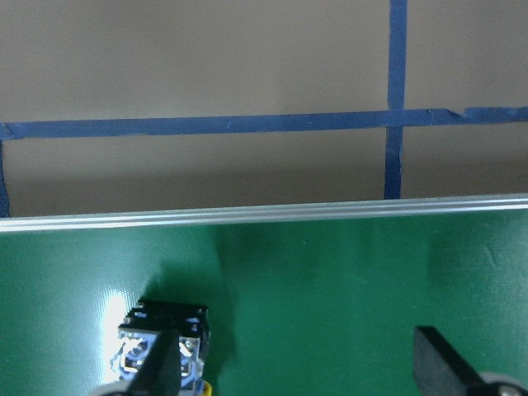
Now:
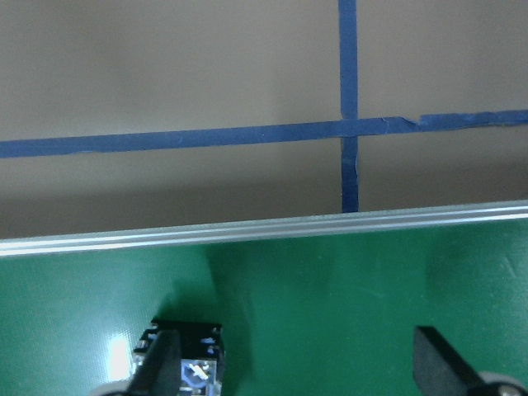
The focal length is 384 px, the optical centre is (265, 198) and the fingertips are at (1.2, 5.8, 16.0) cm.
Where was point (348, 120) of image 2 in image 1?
[394, 111]
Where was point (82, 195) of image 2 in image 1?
[127, 176]
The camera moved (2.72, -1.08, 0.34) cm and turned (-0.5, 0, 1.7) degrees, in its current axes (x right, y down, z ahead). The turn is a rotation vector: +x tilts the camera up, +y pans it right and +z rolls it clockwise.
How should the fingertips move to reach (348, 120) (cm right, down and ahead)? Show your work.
Same point in image 1: (394, 111)
Lens distortion: small
Corrected for the turn = (394, 111) rotated by (0.5, 0, -1.7) degrees = (392, 104)
Disparity in x = 392 - 348 = 44 px
Pixels from centre = 392 - 265 = 127 px
Depth = (focal length * move right - pixels from centre * move ahead) / disparity = (384 * 2.72 - 127 * 0.34) / 44 = (1044.48 - 43.18) / 44 = 1001.3 / 44 = 22.8 cm
Right of the camera = (x - centre x) * depth / focal length = (348 - 265) * 22.8 / 384 = 4.9 cm
Down from the camera = (y - centre y) * depth / focal length = (120 - 198) * 22.8 / 384 = -4.6 cm
Offset = (right, down, depth) - fingertips = (4.9, -4.6, 22.8) - (1.2, 5.8, 16.0) = (3.7, -10.4, 6.8) cm
If I closed now, would that point be between the fingertips? no
